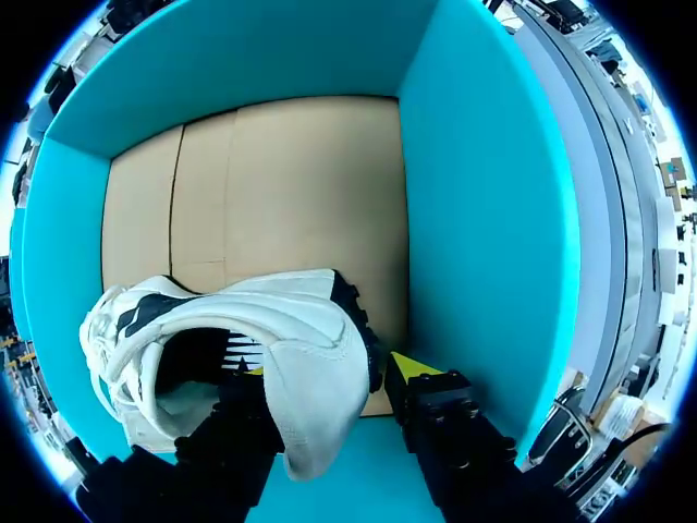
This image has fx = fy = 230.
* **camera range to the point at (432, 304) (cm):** 12.8
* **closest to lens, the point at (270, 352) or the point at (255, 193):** point at (270, 352)
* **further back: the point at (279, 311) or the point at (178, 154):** point at (178, 154)
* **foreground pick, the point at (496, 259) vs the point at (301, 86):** point at (496, 259)
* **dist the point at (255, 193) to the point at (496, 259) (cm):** 16.5
